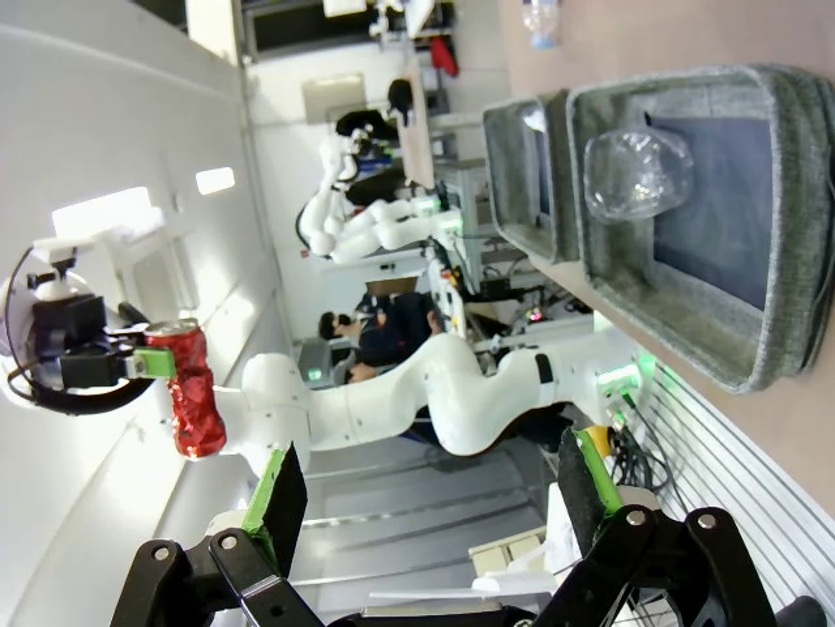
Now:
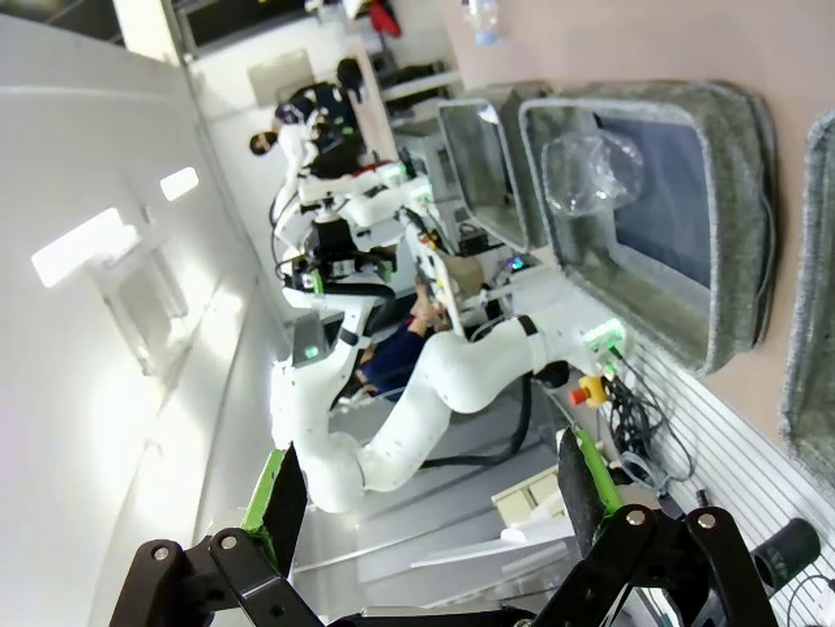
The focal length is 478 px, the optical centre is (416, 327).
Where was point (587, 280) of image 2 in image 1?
[617, 293]
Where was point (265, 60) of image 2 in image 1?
[321, 77]
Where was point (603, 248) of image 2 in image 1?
[637, 267]
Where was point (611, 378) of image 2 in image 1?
[619, 428]
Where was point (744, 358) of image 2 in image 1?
[788, 386]
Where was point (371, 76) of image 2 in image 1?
[421, 102]
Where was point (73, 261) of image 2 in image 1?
[93, 228]
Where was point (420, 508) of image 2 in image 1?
[394, 549]
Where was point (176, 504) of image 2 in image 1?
[146, 493]
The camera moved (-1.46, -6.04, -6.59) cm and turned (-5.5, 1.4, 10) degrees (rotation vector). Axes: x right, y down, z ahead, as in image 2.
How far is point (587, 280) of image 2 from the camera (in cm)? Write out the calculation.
In image 1: (617, 293)
Lens distortion: too large to triangulate
Depth ≈ 53.9 cm
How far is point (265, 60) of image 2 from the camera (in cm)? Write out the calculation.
In image 1: (321, 77)
Lens distortion: too large to triangulate
Depth ≈ 496.4 cm
